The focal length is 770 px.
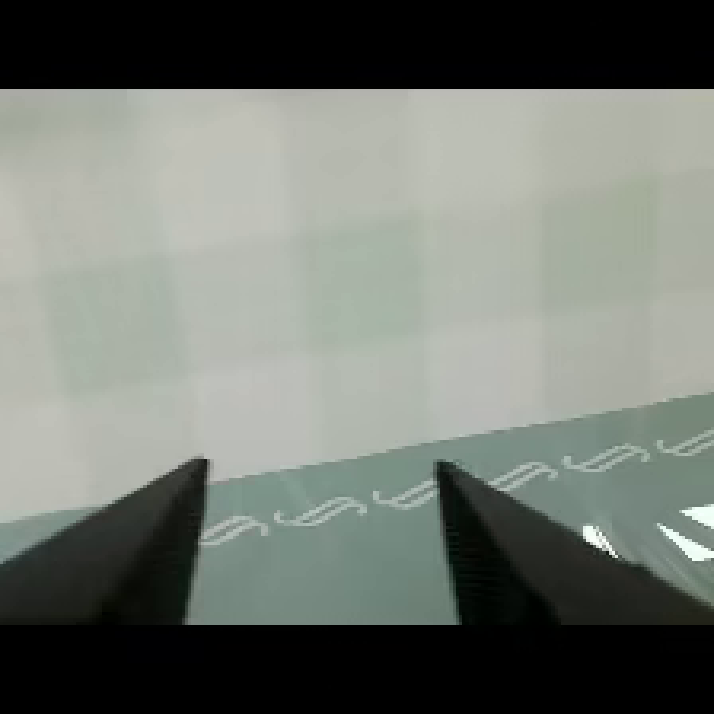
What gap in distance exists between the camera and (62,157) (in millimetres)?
223

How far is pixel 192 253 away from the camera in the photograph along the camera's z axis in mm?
236

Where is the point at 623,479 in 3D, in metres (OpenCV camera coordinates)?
(0.106, 0.040, 0.279)

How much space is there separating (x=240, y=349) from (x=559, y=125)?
121 mm

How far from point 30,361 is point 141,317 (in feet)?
0.124

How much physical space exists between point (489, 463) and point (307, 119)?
0.433 ft

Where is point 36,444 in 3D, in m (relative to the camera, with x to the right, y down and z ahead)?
(-0.096, 0.025, 0.249)

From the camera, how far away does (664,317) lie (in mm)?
260

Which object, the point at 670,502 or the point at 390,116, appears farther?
the point at 670,502

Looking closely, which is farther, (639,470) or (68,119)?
(639,470)

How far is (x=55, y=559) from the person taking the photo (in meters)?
0.083

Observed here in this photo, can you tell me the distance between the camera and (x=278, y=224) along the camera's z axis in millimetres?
236

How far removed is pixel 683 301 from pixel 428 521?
11.6cm

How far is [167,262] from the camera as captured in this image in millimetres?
236

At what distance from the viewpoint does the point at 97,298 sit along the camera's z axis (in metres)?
0.237

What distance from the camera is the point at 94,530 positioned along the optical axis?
9.1 centimetres

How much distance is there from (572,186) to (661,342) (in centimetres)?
6.5

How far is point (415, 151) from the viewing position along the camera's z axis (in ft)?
0.766

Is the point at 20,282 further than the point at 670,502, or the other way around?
the point at 670,502

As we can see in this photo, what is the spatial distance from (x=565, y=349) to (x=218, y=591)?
14.9cm

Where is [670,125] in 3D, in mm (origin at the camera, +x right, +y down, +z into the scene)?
(106, -76, 239)
